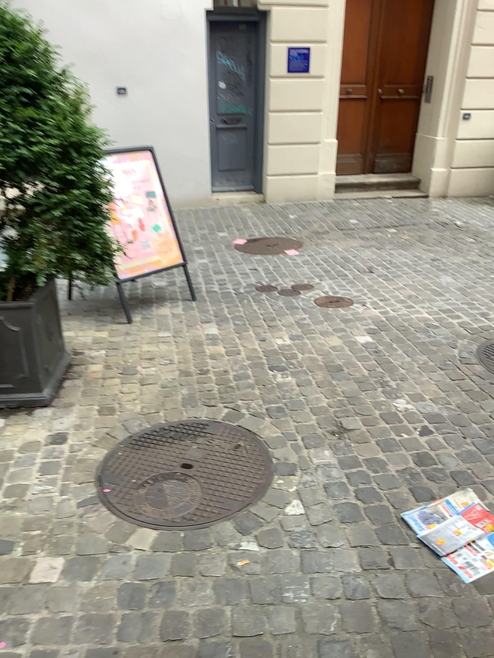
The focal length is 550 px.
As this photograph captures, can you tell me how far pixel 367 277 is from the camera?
15.4 feet

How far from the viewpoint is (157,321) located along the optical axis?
392cm

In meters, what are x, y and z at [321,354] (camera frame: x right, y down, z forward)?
(0.46, 0.20, 3.31)

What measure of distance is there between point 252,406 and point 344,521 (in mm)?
908

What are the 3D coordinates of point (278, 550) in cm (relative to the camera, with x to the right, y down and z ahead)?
(11, 77, 186)

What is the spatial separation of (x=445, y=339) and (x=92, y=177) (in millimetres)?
2320

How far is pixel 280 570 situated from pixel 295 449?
2.27 feet

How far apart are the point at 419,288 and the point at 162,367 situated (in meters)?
2.31

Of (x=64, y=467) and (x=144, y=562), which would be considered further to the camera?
(x=64, y=467)

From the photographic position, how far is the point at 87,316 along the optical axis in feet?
13.3

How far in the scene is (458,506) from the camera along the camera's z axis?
2.02 metres

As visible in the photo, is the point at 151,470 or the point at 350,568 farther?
the point at 151,470

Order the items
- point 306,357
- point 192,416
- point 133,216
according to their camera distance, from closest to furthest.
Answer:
point 192,416 → point 306,357 → point 133,216

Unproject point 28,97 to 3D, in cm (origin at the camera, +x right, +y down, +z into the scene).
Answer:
(-96, -99, 242)

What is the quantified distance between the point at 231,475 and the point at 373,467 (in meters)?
0.59

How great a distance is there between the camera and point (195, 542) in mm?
1900

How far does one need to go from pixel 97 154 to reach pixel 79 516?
163 centimetres

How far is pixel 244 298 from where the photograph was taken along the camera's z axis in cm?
431

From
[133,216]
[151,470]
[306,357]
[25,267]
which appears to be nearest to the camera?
[151,470]

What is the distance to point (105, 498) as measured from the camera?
211 cm

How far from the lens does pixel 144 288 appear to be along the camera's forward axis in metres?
4.55

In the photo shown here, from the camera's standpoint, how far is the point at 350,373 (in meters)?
3.08

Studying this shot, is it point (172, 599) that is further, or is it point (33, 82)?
point (33, 82)
